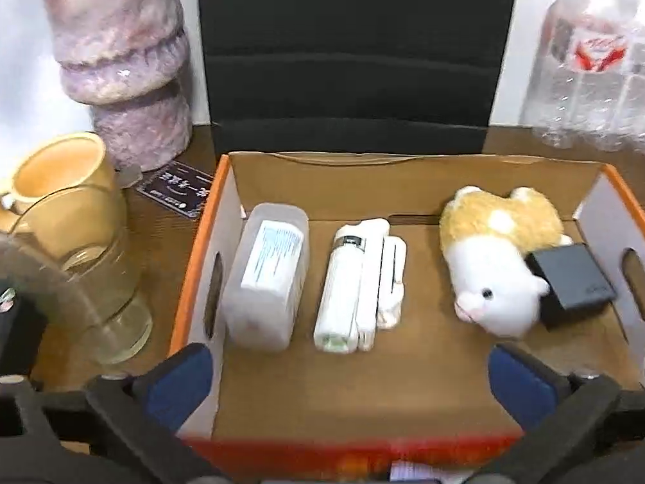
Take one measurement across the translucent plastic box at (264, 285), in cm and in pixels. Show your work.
Real size ≈ 10.2 cm
Opposite edges: (251, 349), (282, 203)
Apparent size = √((282 - 251)² + (349 - 203)²) = 149 px
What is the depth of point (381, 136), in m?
0.43
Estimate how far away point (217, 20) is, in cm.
34.5
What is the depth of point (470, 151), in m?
0.44
